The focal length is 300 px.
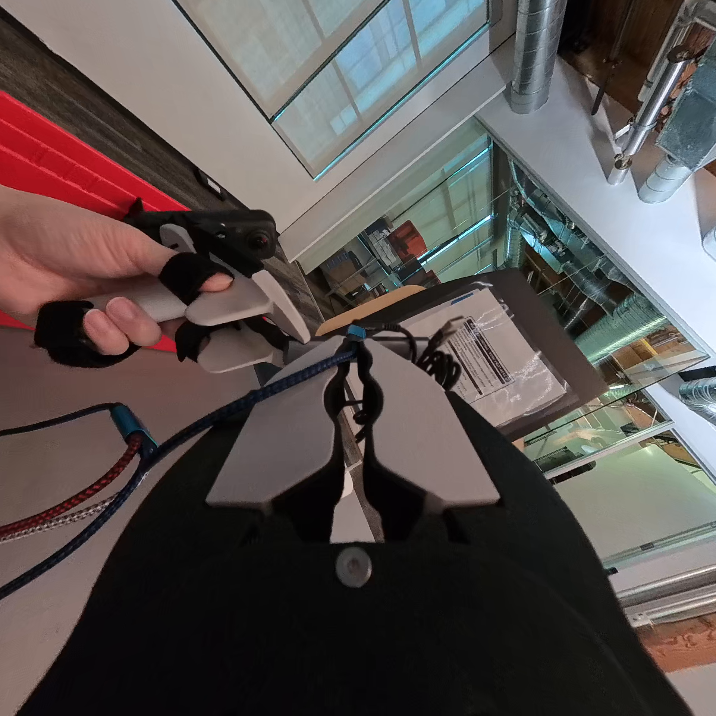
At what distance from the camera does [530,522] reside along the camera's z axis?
0.197 feet

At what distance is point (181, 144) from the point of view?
7.923 feet

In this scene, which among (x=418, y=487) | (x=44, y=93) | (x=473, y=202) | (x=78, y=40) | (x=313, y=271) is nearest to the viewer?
(x=418, y=487)

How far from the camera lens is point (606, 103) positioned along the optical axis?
2.502 m

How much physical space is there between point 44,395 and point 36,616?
0.560ft

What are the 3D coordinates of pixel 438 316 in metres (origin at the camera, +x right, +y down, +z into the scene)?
(0.138, -0.072, 0.514)

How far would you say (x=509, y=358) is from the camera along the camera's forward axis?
0.472 meters

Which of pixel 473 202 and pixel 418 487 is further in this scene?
pixel 473 202

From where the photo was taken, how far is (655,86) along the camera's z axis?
1.706 meters

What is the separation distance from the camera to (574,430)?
14.809 ft

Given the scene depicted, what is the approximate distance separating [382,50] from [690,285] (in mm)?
3015

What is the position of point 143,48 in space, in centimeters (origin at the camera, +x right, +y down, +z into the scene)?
(-136.0, -196.0, 190.1)

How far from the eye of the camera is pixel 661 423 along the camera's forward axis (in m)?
3.044

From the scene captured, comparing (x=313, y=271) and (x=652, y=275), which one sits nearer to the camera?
(x=652, y=275)

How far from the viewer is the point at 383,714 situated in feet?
0.121

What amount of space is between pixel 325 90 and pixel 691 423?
4625 millimetres

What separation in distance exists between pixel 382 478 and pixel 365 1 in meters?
3.451
